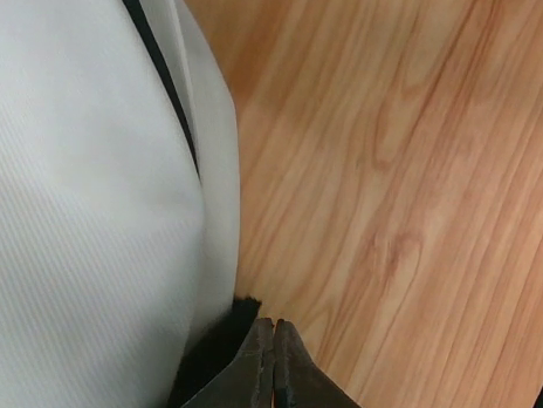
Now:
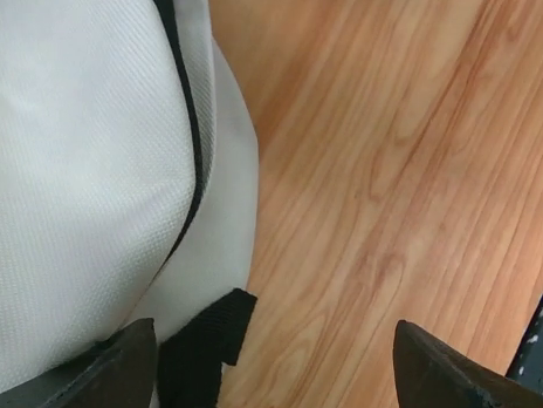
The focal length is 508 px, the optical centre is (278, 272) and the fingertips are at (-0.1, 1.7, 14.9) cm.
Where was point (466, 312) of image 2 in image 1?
[500, 298]
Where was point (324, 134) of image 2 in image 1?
[315, 85]
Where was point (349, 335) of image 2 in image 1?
[358, 335]
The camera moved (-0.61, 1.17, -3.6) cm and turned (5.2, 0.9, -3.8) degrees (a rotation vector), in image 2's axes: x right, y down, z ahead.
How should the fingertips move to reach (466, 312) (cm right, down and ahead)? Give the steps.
In image 1: (500, 298)
Lens distortion: small
With the camera's turn undone = (500, 298) rotated by (-5.2, -0.9, 3.8) degrees = (489, 359)
Shift in y = 359 - 312 = 47 px
Pixels from centre = 359 - 272 = 87 px
Depth = (focal length * move down - pixels from centre * move ahead) / shift = (508 * 1.17 - 87 * (-3.6)) / 47 = (594.36 - (-313.2)) / 47 = 907.56 / 47 = 19.3 cm
Right of the camera = (x - centre x) * depth / focal length = (466 - 278) * 19.3 / 508 = 7.1 cm
Down from the camera = (y - centre y) * depth / focal length = (312 - 272) * 19.3 / 508 = 1.5 cm
Offset = (right, down, depth) - fingertips = (7.1, 1.5, 19.3) - (-0.1, 1.7, 14.9) = (7.2, -0.2, 4.4) cm
Would the fingertips close on that exact spot? no
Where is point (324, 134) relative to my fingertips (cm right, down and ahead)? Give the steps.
In image 1: (315, 85)
Lens distortion: small
With the camera's turn undone = (315, 85) rotated by (-5.2, -0.9, 3.8) degrees = (317, 138)
Shift in x = 317 - 324 = -7 px, too small to triangulate
Depth by eye ~ 20.0 cm
Right of the camera = (x - centre x) * depth / focal length = (324 - 278) * 20.0 / 508 = 1.8 cm
Down from the camera = (y - centre y) * depth / focal length = (134 - 272) * 20.0 / 508 = -5.4 cm
Offset = (right, down, depth) - fingertips = (1.8, -5.4, 20.0) - (-0.1, 1.7, 14.9) = (1.9, -7.1, 5.1) cm
Would the fingertips close on that exact spot? no
